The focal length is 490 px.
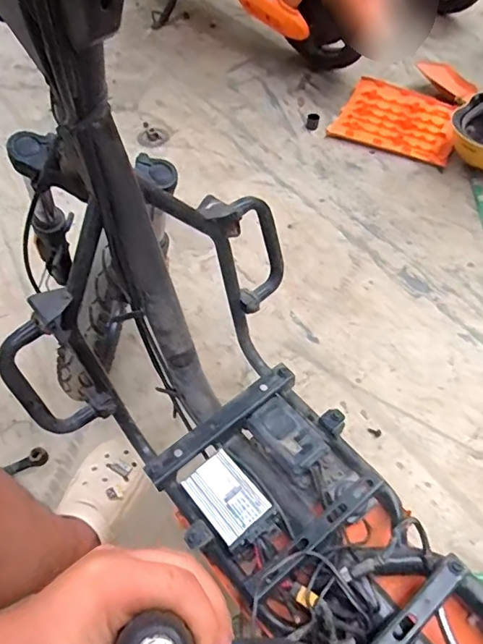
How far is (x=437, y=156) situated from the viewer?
4.282 feet

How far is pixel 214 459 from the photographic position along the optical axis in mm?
618

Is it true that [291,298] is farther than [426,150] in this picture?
No

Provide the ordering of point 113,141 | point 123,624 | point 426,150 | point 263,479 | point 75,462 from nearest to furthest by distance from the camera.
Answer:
point 123,624
point 113,141
point 263,479
point 75,462
point 426,150

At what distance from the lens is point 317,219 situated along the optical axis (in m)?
1.219

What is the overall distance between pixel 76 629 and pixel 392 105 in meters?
1.480

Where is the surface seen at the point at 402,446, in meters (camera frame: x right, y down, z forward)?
(0.296, 0.228, 0.902)

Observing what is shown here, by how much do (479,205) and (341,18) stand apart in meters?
0.686

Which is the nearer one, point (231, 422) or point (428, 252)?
point (231, 422)

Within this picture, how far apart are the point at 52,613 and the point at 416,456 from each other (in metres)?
0.775

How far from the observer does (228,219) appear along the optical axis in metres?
0.559

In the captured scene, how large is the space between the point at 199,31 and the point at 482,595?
1743 millimetres

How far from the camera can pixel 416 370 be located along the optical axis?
0.980 m

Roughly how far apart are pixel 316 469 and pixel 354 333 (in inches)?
18.16

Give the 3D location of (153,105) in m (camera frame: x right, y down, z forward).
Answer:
(-0.262, -0.646, 1.465)

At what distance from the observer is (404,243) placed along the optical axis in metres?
1.163

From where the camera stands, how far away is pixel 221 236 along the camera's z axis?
56.6 centimetres

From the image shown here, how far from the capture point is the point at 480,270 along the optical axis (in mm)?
1118

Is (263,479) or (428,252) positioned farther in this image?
(428,252)

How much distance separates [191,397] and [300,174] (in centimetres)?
82.6

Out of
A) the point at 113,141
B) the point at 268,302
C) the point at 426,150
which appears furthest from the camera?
the point at 426,150

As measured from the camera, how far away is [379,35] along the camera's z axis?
1467mm

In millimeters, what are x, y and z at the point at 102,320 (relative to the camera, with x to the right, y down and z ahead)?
(-193, -3, 680)
